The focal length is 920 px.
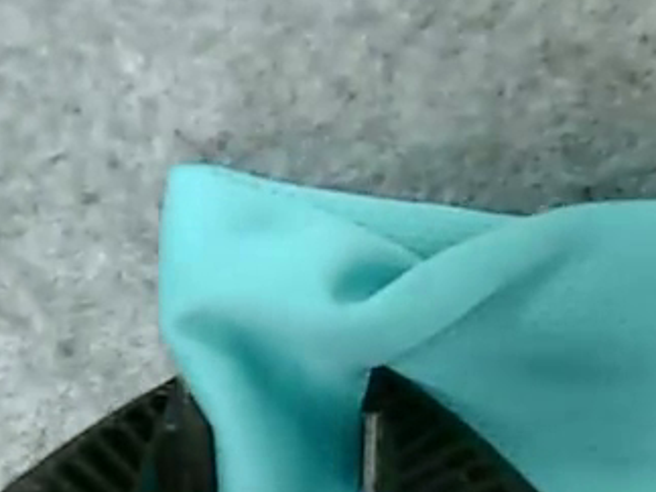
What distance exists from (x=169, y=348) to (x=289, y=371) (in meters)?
0.015

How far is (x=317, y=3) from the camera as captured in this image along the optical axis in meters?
0.105

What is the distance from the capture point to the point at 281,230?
11.0cm

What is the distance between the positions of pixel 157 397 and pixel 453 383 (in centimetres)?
3.8

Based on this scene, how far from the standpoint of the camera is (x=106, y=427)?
0.110m

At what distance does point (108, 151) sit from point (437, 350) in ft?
0.156

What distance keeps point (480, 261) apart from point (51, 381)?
5.8 cm

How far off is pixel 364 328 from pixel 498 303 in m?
0.016

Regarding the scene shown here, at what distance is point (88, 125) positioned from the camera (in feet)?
0.354

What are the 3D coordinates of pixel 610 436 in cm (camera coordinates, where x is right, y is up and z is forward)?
(3.5, -2.4, 12.0)

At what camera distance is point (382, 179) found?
0.376ft

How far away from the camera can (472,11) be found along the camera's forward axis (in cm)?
10.8

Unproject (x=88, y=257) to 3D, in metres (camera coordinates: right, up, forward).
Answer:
(-0.030, -0.001, 0.115)

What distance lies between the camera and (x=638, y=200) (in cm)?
11.9

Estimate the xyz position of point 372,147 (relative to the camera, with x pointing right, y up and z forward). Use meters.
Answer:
(0.005, 0.012, 0.113)

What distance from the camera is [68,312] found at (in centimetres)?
11.7

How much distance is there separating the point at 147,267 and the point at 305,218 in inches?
0.86

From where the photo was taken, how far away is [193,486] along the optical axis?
4.51 inches
